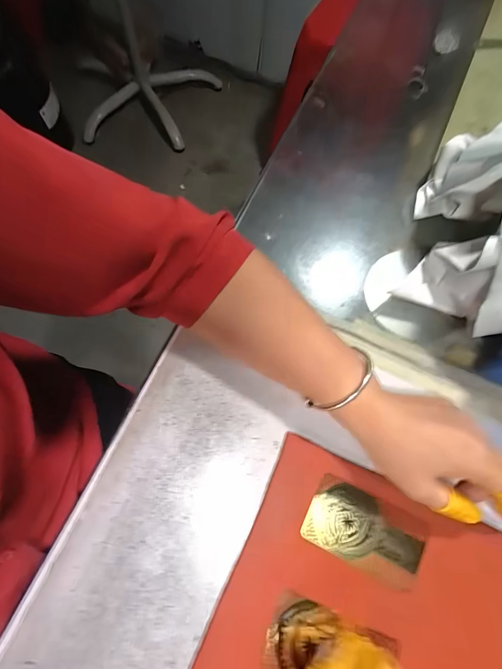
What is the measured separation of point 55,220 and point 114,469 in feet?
0.61

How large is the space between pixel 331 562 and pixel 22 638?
0.727 ft

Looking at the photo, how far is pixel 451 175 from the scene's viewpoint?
0.32 m

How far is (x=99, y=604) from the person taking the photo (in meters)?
0.24

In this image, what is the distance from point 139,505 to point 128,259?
18.5 cm

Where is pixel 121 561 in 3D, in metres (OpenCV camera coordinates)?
(-0.096, 0.166, 0.248)

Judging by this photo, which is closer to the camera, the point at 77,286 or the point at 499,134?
the point at 77,286

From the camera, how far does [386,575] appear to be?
248mm

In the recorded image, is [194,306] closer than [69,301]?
No

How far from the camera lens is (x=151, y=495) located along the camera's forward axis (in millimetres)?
261

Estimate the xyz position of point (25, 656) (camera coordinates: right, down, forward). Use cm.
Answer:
(-15.4, 21.9, 23.0)

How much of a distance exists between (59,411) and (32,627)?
0.22 metres

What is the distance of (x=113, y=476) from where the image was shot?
0.26 meters

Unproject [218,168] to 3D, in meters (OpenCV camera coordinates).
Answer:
(-0.139, -0.695, 1.396)

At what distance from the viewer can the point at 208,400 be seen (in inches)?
11.13

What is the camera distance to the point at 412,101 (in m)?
0.41

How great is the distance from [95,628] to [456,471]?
0.27 m

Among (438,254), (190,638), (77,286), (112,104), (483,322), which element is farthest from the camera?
(112,104)

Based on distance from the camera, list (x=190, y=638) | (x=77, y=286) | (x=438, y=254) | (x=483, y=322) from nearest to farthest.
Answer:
1. (x=77, y=286)
2. (x=190, y=638)
3. (x=483, y=322)
4. (x=438, y=254)

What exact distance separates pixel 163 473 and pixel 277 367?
0.403 ft

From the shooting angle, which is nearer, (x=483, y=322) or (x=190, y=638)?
(x=190, y=638)

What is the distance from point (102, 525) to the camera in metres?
0.25

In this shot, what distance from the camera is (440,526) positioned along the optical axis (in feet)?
0.85
